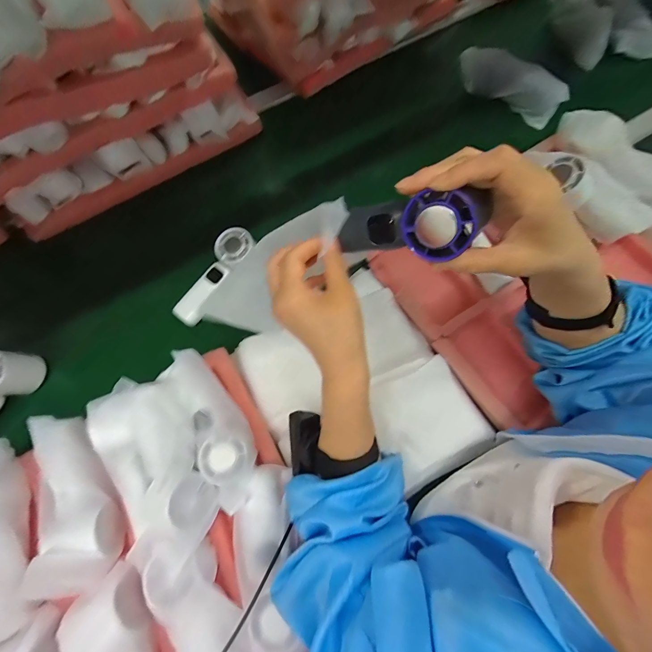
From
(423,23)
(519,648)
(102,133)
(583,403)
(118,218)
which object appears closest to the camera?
(519,648)

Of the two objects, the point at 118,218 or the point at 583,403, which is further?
the point at 118,218

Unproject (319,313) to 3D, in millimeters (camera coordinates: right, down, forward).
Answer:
(-5, -11, 272)

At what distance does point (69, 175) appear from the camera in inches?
19.83

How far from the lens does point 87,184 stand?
516mm

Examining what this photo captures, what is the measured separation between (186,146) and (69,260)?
12.58 inches

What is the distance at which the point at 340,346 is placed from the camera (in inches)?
10.89

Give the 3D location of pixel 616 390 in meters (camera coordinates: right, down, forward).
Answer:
(0.276, 0.061, 0.306)

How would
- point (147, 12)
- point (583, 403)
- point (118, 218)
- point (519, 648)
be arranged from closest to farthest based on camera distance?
point (519, 648), point (583, 403), point (147, 12), point (118, 218)

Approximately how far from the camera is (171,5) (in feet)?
1.210

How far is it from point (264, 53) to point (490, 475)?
73.9 centimetres

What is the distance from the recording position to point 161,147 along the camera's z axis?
530 millimetres

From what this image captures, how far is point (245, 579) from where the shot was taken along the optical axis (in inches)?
12.55

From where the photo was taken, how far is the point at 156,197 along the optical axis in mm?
642

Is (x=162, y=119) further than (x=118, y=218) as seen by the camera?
No

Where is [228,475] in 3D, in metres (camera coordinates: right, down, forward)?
(-0.104, 0.159, 0.343)

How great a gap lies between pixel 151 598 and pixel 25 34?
1.921 feet

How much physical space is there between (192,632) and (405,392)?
1.094 feet

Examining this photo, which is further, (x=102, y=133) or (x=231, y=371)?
(x=102, y=133)

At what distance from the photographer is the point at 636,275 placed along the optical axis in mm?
485

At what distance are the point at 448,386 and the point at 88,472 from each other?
0.436 m

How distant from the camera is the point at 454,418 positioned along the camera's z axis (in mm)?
421

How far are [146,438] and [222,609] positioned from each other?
7.08 inches
